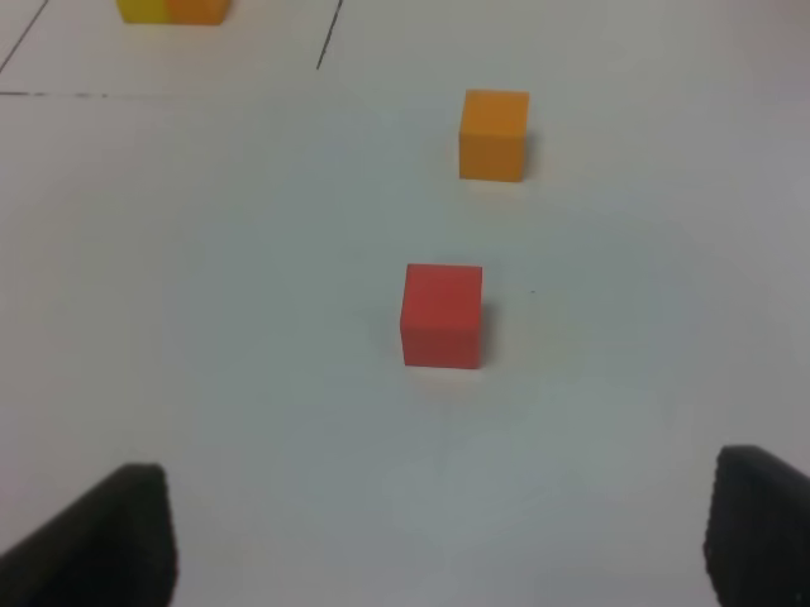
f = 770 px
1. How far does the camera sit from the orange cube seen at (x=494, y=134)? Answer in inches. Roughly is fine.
I'd estimate 18 inches.
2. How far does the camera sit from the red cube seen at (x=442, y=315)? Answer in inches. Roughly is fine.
I'd estimate 15 inches.
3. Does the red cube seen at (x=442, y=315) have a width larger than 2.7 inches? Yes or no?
No
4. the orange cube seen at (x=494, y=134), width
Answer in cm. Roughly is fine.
Just about 4 centimeters.
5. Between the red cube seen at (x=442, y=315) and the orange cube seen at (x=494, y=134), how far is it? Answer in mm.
Around 139 millimeters, point to point.
